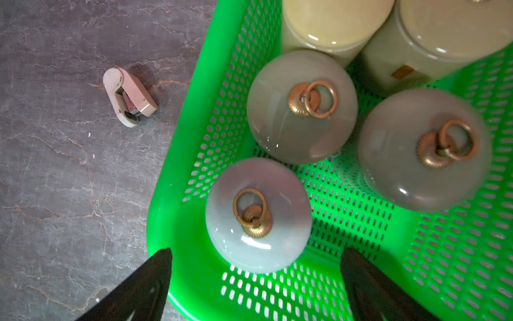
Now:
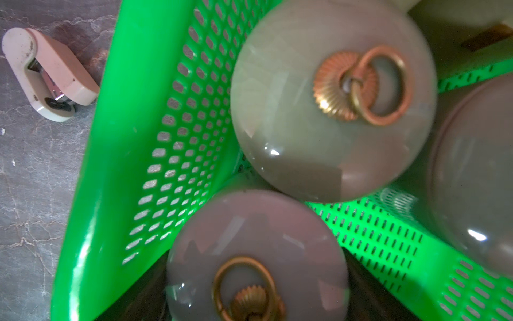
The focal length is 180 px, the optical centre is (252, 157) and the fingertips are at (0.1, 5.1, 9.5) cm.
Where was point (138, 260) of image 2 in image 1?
[189, 204]
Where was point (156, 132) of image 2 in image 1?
[206, 125]
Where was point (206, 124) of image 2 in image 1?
[231, 125]
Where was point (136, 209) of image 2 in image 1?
[192, 168]
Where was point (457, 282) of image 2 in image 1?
[415, 247]
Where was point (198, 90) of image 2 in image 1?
[228, 104]
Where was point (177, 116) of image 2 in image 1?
[216, 118]
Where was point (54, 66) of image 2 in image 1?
[132, 91]
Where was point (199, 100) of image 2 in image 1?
[228, 110]
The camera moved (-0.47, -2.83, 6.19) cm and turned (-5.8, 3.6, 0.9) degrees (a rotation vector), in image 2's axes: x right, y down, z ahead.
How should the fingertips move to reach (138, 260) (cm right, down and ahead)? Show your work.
Match in image 1: (189, 204)
Lens distortion: small
Corrected for the turn = (189, 204) rotated by (5.8, -3.6, -0.9) degrees = (178, 187)
Disparity in y = 187 - 260 = -73 px
Pixels from centre = 187 - 157 = 30 px
Depth = (focal length * move down - pixels from centre * move ahead) / disparity = (180 * (-2.83) - 30 * 6.19) / (-73) = (-509.4 - 185.7) / (-73) = -695.1 / (-73) = 9.5 cm
Right of the camera ≈ -6.1 cm
Down from the camera ≈ 5.1 cm
Offset = (right, down, depth) - fingertips = (-6.1, 5.1, 9.5) - (0.1, 5.1, 9.5) = (-6.2, 0.0, 0.0) cm
Between the fingers? no
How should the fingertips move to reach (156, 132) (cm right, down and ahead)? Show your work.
Match in image 1: (206, 125)
Lens distortion: small
Corrected for the turn = (206, 125) rotated by (5.8, -3.6, -0.9) degrees = (192, 106)
Disparity in x = 192 - 156 = 36 px
Pixels from centre = 192 - 252 = -60 px
Depth = (focal length * move right - pixels from centre * move ahead) / disparity = (180 * (-0.47) - (-60) * 6.19) / 36 = (-84.6 - (-371.4)) / 36 = 286.8 / 36 = 8.0 cm
Right of the camera = (x - centre x) * depth / focal length = (156 - 252) * 8.0 / 180 = -4.3 cm
Down from the camera = (y - centre y) * depth / focal length = (132 - 157) * 8.0 / 180 = -1.1 cm
Offset = (right, down, depth) - fingertips = (-4.3, -1.1, 8.0) - (0.1, 5.1, 9.5) = (-4.4, -6.2, -1.5) cm
Between the fingers? no
